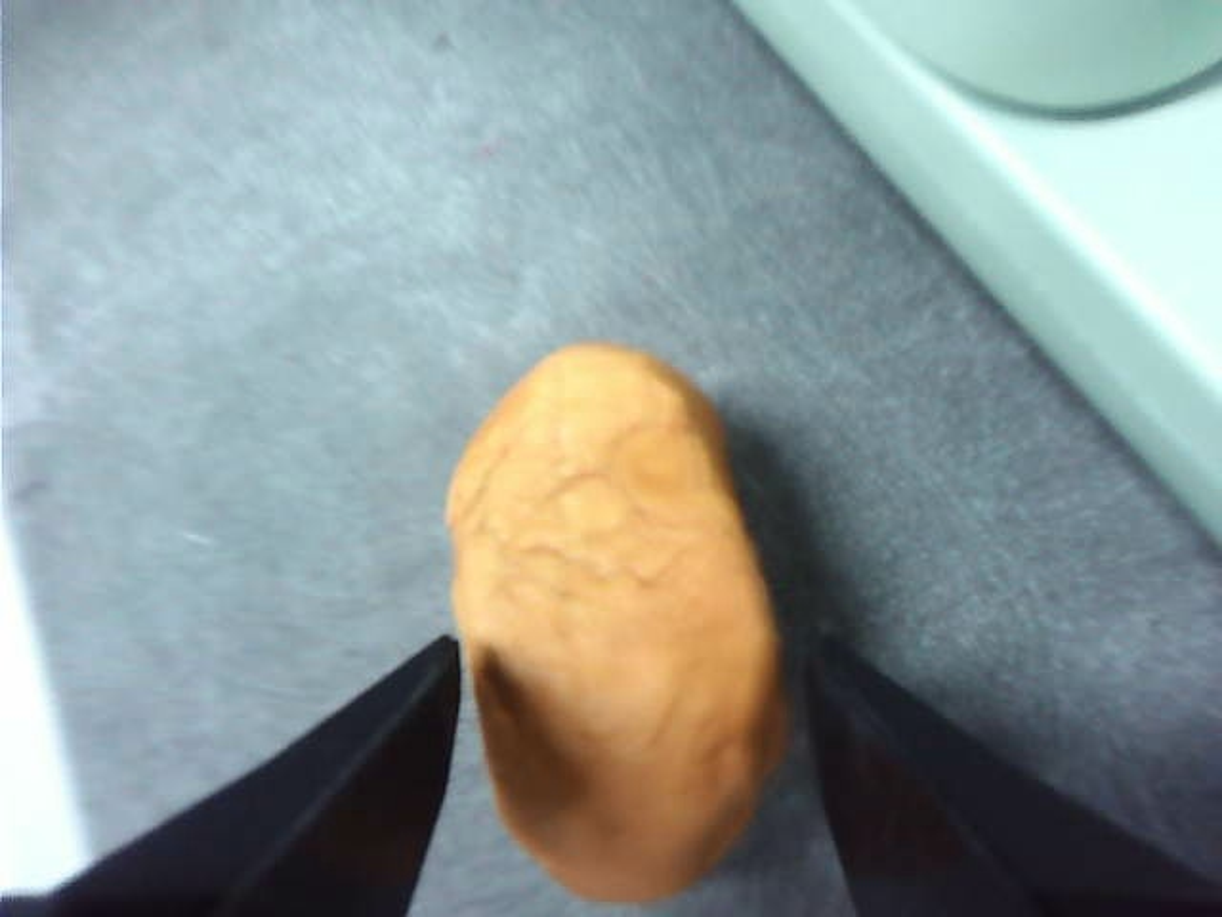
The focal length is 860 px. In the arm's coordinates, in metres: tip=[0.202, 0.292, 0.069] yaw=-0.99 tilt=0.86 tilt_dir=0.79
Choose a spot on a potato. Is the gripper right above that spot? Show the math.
Potato: pixel (611, 612)
Where the gripper would land: (633, 662)
Gap right in the image ≈ 0.002 m
Gap up in the image ≈ 0.002 m
Image right, in the arm's axes = (cos(yaw), sin(yaw)) = (cos(-0.99), sin(-0.99)) = (0.549, -0.836)
Image up, in the arm's axes = (-sin(yaw), cos(yaw)) = (0.836, 0.549)
Move = gap right × image right + gap up × image up = 0.002 × (0.549, -0.836) + 0.002 × (0.836, 0.549) = (0.003, -0.001) m
Target = tip + move = (0.202, 0.292) + (0.003, -0.001) = (0.205, 0.291) m
Length of the move = √(0.003² + (-0.001)²) = 0.003 m
Lined up (within 0.02 m)? 0.003 < 0.02, so yes
